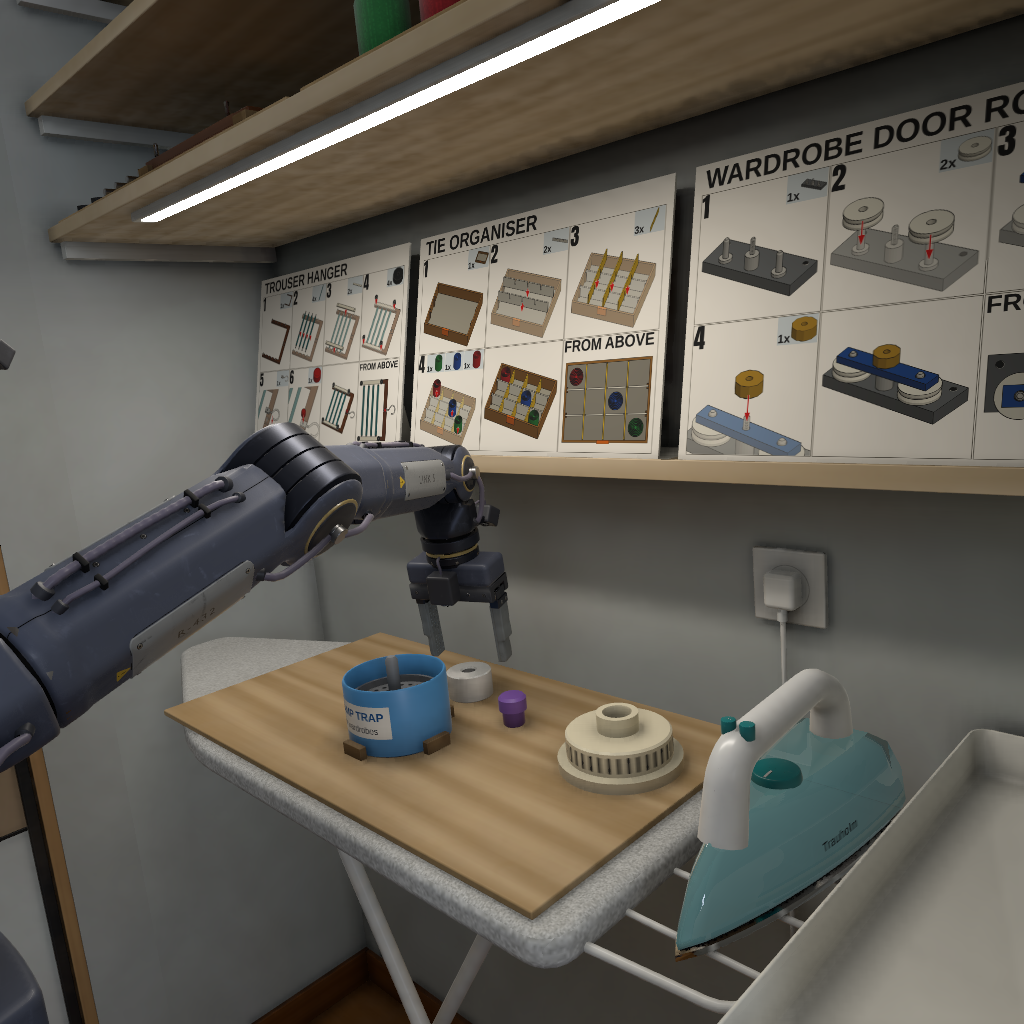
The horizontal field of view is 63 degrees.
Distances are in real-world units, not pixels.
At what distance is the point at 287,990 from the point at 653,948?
86.5 cm

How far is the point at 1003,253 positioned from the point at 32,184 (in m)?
1.286

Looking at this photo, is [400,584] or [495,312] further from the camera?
[400,584]

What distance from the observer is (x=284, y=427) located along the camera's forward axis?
65.8 cm

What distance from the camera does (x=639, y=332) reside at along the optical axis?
902mm

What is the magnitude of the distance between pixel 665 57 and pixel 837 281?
0.800 feet

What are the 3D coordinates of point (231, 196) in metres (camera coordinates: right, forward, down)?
(-0.360, 1.073, -0.405)

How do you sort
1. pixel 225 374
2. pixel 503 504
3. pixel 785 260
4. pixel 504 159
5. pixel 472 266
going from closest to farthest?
pixel 785 260 → pixel 504 159 → pixel 472 266 → pixel 503 504 → pixel 225 374

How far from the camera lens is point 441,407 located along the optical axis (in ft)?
3.709

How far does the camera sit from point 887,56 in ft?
2.484

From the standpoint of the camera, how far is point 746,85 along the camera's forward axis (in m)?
0.803

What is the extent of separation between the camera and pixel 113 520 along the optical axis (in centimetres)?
136.5

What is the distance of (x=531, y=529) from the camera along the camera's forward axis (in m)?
1.195

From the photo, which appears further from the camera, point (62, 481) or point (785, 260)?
point (62, 481)

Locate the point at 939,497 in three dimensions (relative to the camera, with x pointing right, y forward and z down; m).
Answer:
(0.408, 0.798, -0.014)

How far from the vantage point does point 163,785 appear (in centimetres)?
145.2

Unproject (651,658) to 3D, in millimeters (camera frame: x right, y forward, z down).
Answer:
(181, 1085, 190)

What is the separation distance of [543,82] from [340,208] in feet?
1.821

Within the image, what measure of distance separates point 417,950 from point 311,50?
156.6 centimetres

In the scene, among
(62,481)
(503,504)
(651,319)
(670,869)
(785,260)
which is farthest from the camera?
(62,481)

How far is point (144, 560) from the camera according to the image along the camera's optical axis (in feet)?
1.795

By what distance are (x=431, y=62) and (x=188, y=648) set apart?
3.677 ft
